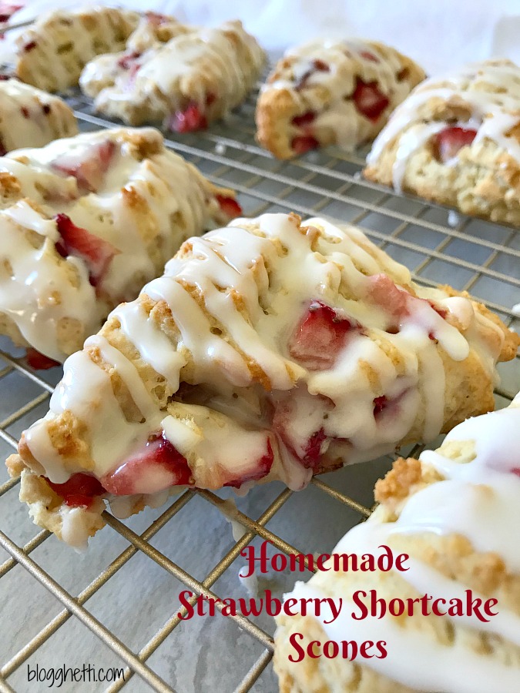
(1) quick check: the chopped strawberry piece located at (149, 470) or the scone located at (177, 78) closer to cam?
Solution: the chopped strawberry piece
